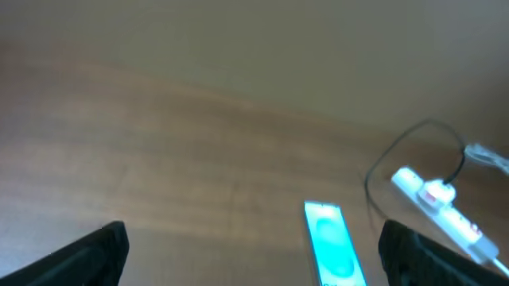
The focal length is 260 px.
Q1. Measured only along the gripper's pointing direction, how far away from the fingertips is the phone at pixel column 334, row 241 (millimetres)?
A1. Estimated 215 mm.

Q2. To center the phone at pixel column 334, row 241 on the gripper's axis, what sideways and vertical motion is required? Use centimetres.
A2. You'd move 12.1 cm to the right and 23.4 cm down.

